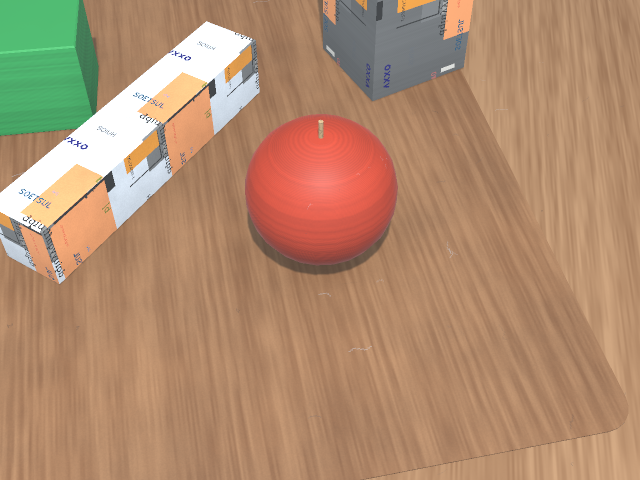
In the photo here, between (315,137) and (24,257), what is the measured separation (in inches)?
6.76

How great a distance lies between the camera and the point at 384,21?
1.737 feet

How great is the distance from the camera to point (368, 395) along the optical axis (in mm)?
427

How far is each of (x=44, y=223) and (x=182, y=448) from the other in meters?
0.134

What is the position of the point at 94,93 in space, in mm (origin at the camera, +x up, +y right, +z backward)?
(94, -145, -566)

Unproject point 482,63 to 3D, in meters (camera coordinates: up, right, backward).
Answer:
(0.120, 0.111, -0.600)

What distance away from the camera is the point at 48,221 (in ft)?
1.463

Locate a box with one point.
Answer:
(126,151)

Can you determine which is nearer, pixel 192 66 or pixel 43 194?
pixel 43 194

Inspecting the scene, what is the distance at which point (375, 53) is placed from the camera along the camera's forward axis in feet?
1.784

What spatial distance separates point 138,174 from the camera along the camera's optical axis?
1.626 feet

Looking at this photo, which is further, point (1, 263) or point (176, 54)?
point (176, 54)

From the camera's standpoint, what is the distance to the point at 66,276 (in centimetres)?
47.5

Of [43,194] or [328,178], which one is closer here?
[328,178]

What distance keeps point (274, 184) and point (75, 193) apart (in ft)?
0.354

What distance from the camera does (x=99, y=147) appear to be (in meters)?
0.483

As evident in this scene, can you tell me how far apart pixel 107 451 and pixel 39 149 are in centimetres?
21.9

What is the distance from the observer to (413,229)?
49.8 cm
